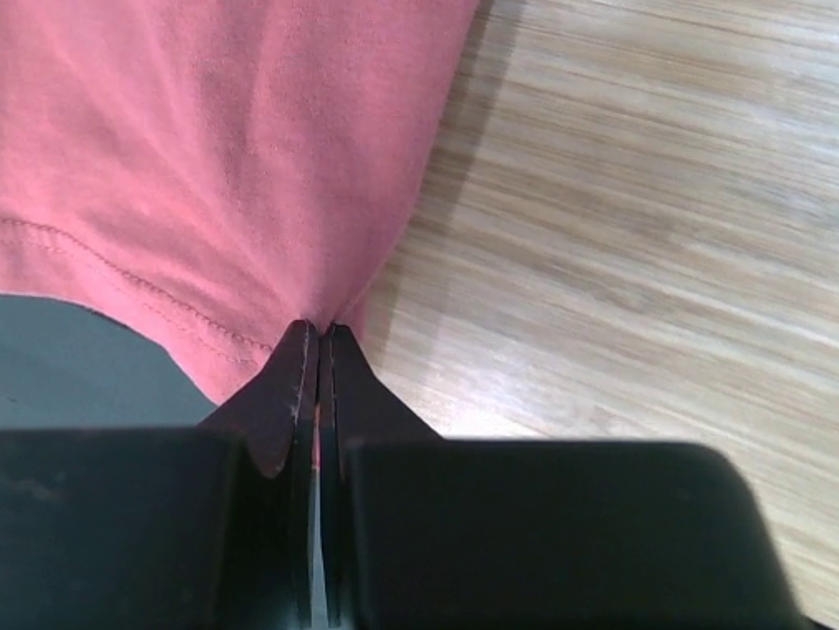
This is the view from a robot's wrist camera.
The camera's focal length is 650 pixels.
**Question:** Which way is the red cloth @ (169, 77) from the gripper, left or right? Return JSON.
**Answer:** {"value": "left"}

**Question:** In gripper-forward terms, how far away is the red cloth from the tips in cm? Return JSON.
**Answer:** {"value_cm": 3.9}

